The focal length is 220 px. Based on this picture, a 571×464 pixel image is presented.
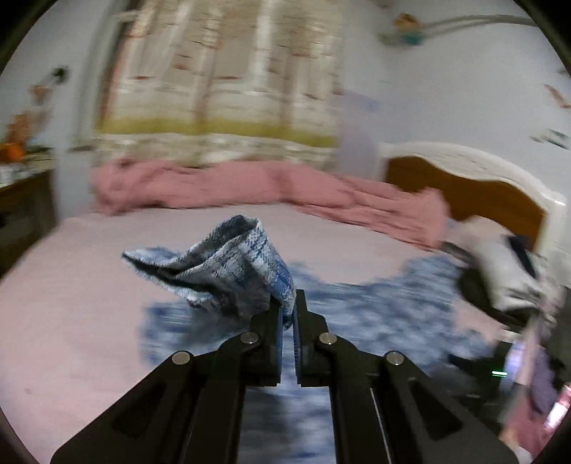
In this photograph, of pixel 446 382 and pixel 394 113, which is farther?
pixel 394 113

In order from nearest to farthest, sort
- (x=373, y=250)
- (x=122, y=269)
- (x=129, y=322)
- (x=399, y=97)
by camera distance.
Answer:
(x=129, y=322) < (x=122, y=269) < (x=373, y=250) < (x=399, y=97)

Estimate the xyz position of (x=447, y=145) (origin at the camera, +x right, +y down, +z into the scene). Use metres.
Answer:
(1.011, -0.575, 0.988)

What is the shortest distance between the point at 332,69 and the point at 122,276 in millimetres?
1554

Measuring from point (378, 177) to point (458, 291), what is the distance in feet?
4.129

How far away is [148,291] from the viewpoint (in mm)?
361

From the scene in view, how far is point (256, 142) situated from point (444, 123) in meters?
1.216

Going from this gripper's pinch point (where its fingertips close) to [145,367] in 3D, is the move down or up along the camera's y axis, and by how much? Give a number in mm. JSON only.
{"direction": "down", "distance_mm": 138}

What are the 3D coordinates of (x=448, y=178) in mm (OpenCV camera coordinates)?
(981, -358, 1003)

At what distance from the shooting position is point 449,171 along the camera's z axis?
0.998 metres

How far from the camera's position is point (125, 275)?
15.18 inches

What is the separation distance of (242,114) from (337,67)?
0.774 meters

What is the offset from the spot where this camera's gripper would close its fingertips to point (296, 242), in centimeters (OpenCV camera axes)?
(3.6, -2.2, 54.4)

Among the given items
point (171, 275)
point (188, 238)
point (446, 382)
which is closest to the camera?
point (171, 275)

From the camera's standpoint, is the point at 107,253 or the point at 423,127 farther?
the point at 423,127

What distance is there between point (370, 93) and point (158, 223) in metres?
1.659

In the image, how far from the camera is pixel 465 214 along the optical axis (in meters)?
0.914

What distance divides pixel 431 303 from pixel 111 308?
2.221 feet

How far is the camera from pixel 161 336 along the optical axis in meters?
0.272

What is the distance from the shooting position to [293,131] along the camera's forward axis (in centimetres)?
118.8

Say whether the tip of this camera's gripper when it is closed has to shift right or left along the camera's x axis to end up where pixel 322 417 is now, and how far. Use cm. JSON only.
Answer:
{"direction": "right", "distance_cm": 4.4}

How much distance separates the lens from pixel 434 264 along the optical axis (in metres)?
0.614

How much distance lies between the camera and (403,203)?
0.879 metres

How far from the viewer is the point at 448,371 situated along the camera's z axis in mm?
231

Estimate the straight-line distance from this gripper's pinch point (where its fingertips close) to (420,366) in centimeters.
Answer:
30.6

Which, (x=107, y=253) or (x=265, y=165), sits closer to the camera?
(x=107, y=253)

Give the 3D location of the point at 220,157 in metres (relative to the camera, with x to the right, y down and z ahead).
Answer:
(-0.332, -0.418, 1.052)
